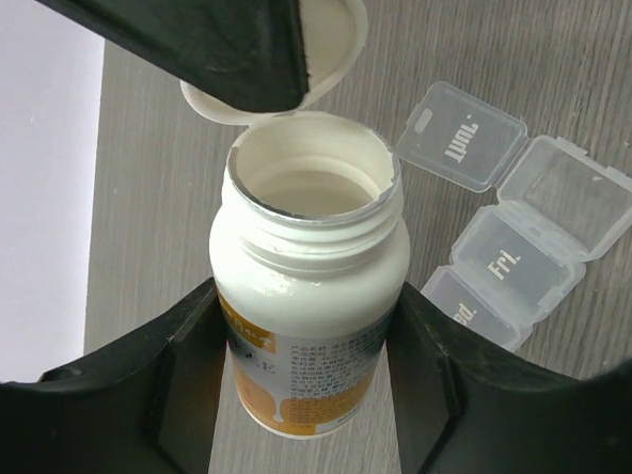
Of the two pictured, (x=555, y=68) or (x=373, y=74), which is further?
(x=373, y=74)

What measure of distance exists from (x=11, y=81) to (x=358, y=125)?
54.2 centimetres

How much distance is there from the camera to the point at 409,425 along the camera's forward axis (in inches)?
4.40

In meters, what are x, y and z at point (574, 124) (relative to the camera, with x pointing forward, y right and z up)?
(0.165, 0.093, 0.041)

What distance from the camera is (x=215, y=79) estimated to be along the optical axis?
7.5 centimetres

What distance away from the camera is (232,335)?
4.70 inches

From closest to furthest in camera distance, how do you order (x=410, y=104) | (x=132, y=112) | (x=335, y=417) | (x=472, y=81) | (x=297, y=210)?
(x=297, y=210), (x=335, y=417), (x=472, y=81), (x=410, y=104), (x=132, y=112)

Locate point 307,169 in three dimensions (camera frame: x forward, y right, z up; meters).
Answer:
(0.109, -0.002, 0.016)

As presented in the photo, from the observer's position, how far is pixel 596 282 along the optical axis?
0.161m

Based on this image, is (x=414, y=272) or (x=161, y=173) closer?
(x=414, y=272)

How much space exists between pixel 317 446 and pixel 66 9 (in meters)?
0.257

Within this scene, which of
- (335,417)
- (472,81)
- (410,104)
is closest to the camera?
(335,417)

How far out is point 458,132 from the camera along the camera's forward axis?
0.155 metres

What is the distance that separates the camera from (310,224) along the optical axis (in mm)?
87

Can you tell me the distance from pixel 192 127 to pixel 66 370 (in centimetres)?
32.2

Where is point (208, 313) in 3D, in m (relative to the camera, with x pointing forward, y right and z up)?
(0.115, -0.027, -0.019)

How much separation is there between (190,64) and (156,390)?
5.4 centimetres

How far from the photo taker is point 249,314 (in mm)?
104

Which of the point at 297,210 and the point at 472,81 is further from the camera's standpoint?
the point at 472,81

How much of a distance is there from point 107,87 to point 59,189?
0.140 metres

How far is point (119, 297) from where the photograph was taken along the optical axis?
1.620ft

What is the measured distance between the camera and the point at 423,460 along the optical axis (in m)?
0.098

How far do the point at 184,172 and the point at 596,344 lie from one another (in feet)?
1.041
